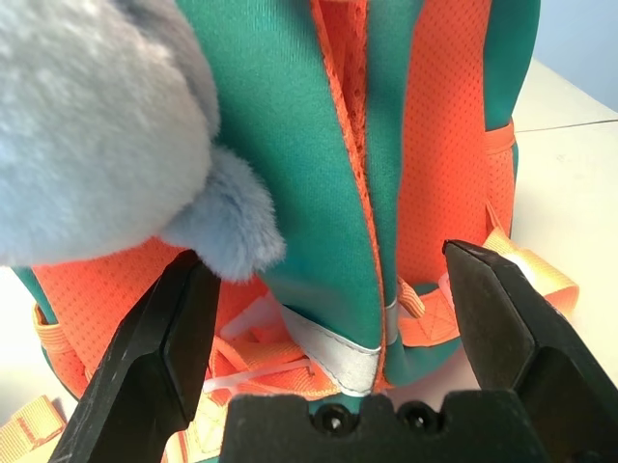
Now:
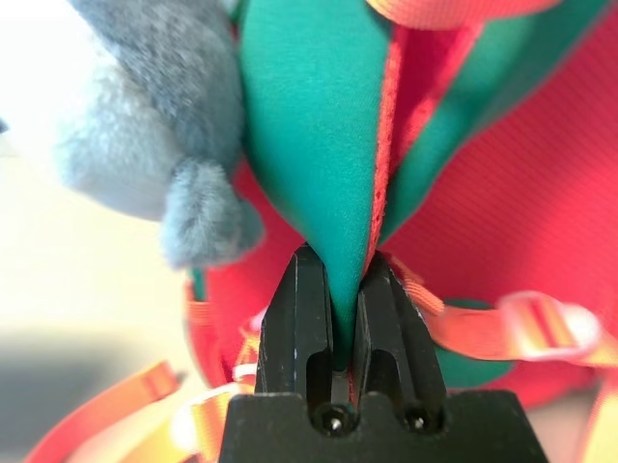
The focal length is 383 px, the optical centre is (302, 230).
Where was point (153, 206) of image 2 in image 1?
moved
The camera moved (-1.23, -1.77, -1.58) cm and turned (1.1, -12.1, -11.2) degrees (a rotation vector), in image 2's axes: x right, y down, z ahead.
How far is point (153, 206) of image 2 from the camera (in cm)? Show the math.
Match in image 1: it moved, so can't triangulate
Estimated depth ≈ 9.4 cm
